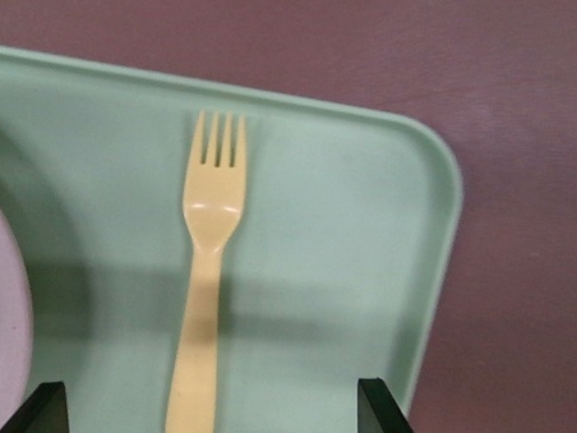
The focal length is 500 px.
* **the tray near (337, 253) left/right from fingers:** 5 cm right
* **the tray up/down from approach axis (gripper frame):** 3 cm up
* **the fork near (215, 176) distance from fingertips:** 8 cm
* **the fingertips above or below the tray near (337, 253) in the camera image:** below
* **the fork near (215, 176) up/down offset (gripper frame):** 7 cm up
